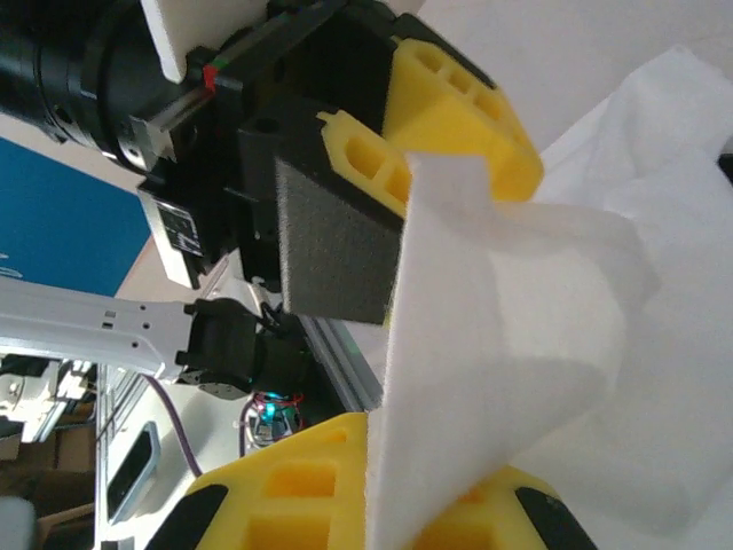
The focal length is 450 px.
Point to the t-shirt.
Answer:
(515,298)

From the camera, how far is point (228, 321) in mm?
428

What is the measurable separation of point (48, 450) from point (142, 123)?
3.274m

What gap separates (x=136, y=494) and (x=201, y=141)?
0.701 meters

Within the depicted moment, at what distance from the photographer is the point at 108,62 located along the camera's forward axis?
0.131 meters

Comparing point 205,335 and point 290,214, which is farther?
point 205,335

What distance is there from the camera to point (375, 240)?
0.326 ft

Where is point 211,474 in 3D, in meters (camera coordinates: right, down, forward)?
(-0.023, 0.030, 0.067)

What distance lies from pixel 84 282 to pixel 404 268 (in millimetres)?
748

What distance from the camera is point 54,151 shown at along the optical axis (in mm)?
564

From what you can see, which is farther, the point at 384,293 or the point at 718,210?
the point at 718,210

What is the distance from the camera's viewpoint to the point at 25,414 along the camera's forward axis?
43.55 inches

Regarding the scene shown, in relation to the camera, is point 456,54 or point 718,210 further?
point 718,210

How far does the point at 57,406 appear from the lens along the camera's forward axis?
1127 mm

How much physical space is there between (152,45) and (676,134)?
1.087 feet

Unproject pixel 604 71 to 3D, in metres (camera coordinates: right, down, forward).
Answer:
(0.197, -0.167, 0.365)

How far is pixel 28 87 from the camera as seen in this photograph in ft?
0.461

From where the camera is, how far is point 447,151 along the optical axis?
0.154 metres
